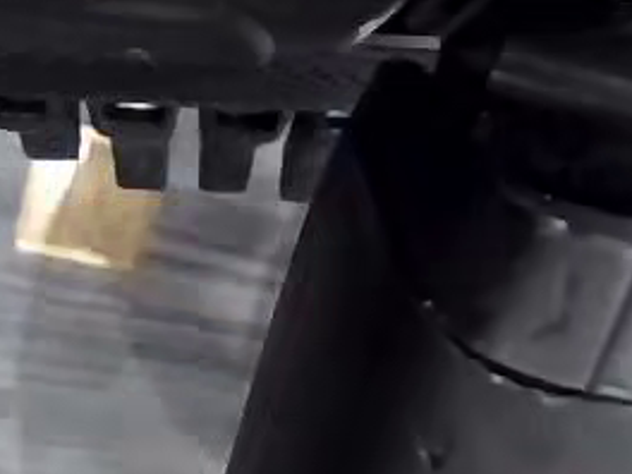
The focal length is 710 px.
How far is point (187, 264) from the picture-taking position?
2.340 feet

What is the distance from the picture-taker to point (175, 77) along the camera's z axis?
8.2 centimetres

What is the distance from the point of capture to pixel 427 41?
67 mm

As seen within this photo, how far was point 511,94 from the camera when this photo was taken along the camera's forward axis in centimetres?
5.7

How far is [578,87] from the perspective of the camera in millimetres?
57

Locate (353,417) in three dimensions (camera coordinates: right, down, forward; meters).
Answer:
(0.003, 0.014, 0.054)

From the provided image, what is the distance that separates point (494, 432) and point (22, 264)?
0.646 m

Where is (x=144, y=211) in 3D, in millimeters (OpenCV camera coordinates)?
(-167, -24, 681)

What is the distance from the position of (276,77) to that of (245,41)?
2.3 centimetres

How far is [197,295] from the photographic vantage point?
2.382ft

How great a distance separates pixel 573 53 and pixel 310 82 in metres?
0.034

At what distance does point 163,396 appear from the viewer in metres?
0.726

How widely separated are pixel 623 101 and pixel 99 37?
4.1 centimetres

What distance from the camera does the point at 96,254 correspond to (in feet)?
2.179

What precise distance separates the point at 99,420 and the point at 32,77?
675 mm

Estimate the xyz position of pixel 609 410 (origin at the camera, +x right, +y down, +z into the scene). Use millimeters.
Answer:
(19, 12, 50)

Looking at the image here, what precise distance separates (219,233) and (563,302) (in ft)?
2.251

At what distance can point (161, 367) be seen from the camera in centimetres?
71.8
